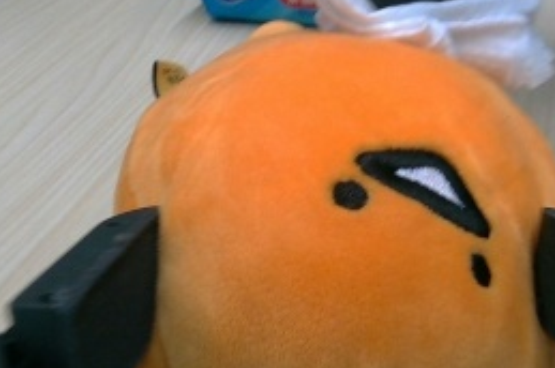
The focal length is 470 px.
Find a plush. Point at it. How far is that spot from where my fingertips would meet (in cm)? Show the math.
Where the fingertips would meet: pixel (346, 232), depth ~ 11.4 cm
Plush: pixel (341, 165), depth ~ 8.0 cm
Forward = object depth - fingertip depth = 8.0 - 11.4 = -3.4 cm
Right of the fingertips ~ -0.3 cm
Down from the fingertips ~ -1.4 cm
Total distance = sqrt(forward**2 + right**2 + down**2) = sqrt((-3.4)**2 + (-0.3)**2 + (-1.4)**2) = 3.7 cm
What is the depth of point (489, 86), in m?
0.100
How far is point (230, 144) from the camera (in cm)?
8.2
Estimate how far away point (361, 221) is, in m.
0.077
